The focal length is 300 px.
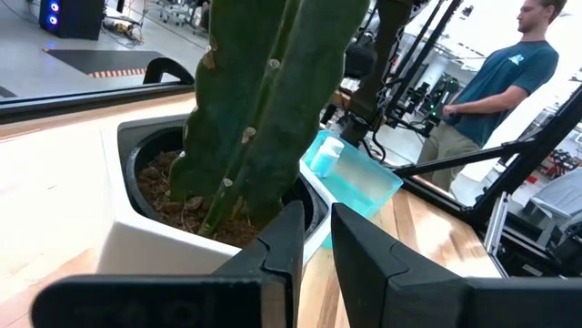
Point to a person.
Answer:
(509, 82)

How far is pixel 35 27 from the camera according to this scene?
9.269 ft

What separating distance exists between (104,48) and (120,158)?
12.201ft

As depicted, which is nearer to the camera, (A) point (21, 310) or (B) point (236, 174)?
(B) point (236, 174)

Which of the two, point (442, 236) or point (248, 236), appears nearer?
point (248, 236)

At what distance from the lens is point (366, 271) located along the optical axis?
69 mm

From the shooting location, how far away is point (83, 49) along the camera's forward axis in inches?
110.50

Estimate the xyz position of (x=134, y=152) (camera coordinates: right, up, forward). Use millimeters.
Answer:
(-88, 8, 162)

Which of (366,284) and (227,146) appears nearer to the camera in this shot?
(366,284)

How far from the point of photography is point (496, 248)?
630mm

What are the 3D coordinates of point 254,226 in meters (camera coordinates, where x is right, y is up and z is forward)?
(-0.023, -0.036, 0.176)

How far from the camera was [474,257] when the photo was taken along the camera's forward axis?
0.578 m

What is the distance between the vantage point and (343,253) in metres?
0.086

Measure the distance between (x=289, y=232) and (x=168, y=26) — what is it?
5.033m

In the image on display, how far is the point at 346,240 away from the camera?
83 millimetres

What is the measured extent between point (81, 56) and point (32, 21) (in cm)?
85.5

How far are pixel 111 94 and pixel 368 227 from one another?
52.2cm

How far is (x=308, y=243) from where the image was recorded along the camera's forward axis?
0.532ft
